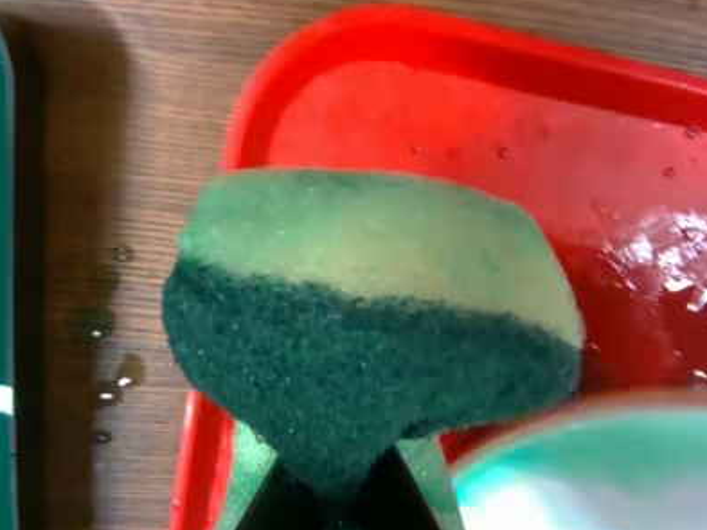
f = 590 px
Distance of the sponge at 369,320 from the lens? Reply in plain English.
It's roughly 2.7 inches from the lens.
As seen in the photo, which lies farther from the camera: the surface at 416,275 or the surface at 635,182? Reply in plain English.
The surface at 635,182, I'd say.
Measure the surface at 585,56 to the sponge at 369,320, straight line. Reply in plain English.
Somewhere around 5.8 inches.
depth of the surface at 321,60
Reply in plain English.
It's about 6.9 inches away.
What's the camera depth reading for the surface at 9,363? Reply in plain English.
Approximately 7.4 inches.
